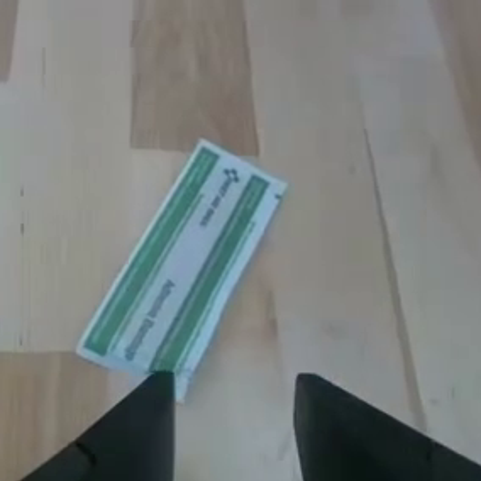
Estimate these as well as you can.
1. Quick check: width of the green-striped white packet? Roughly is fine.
Around 3 cm
